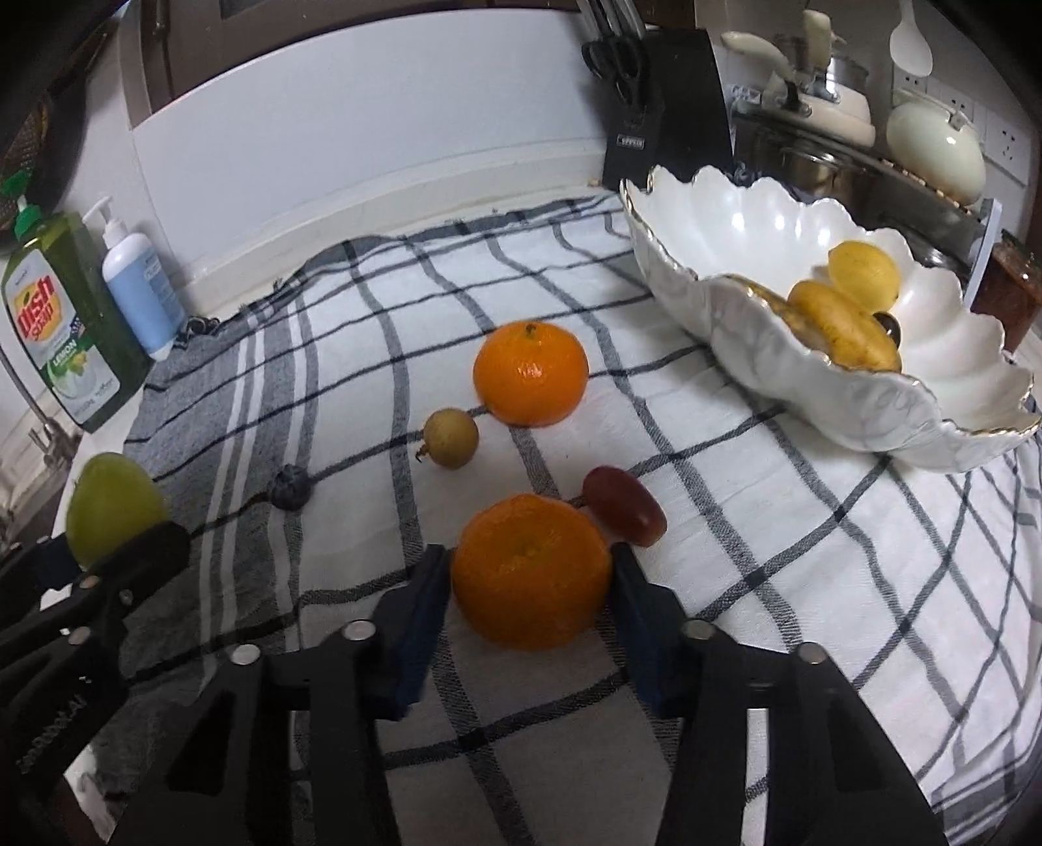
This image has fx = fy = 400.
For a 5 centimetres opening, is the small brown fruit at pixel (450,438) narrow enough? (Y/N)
Y.
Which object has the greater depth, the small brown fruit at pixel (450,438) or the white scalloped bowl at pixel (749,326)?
The small brown fruit.
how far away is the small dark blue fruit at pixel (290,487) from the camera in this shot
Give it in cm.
14.9 centimetres.
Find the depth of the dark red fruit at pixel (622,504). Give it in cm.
13.0 centimetres.
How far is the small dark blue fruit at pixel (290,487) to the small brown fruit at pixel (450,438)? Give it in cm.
7.4 centimetres.
